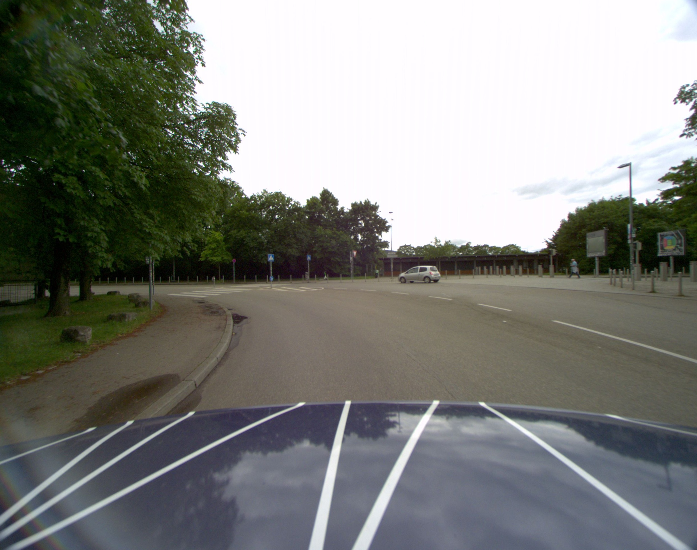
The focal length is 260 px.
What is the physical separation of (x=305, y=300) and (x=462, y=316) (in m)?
8.50

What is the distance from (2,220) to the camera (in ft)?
20.4

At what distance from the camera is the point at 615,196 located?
36790mm

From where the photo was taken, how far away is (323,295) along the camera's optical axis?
52.9 ft

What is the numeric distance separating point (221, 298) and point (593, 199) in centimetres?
4927

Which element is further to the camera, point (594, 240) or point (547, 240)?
point (547, 240)

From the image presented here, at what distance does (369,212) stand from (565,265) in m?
35.2

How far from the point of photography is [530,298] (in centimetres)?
1090

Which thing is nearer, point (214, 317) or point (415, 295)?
point (214, 317)

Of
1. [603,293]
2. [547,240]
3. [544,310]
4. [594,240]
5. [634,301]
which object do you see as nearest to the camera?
[544,310]

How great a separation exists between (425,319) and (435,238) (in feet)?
96.6

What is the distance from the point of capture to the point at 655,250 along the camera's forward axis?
3335 cm

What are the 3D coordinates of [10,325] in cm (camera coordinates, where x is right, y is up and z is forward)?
(-1035, -153, 802)

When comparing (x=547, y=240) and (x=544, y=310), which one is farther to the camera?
(x=547, y=240)

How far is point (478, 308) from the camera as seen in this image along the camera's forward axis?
9.09 meters

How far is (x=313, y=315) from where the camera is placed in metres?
9.82

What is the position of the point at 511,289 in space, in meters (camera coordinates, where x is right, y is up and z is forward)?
(9.18, -0.79, 14.68)

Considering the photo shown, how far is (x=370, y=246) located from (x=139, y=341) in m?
37.5

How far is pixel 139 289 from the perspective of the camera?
90.9 ft

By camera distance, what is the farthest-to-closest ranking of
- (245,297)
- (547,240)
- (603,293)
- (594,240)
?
(547,240) > (594,240) > (245,297) > (603,293)

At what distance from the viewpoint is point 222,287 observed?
1065 inches

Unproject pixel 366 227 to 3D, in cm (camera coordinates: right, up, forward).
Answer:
(301, 786, 4253)

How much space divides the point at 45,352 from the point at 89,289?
12.2 metres
